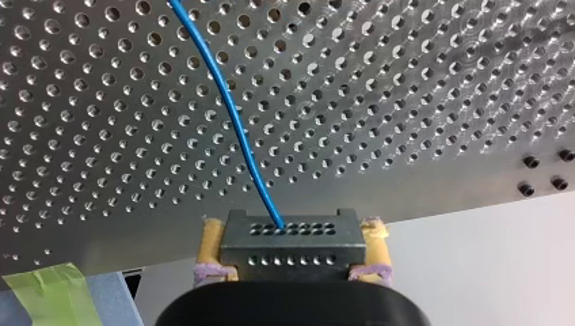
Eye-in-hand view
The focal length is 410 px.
Depth of point [532, 117] from the viewer? A rough figure will do. Write numbers in words.
Answer:
thirty-two centimetres
From the camera, how far is point [200, 124]? A rough figure will do. Write numbers in words.
Answer:
thirty centimetres
How far is point [408, 116] from me, looking through this camera? A rough figure will do. Write numbers in words.
Answer:
thirty-one centimetres
How far from the camera would you say point [486, 65] is? A rough figure will do. Write numbers in words.
Answer:
twenty-nine centimetres
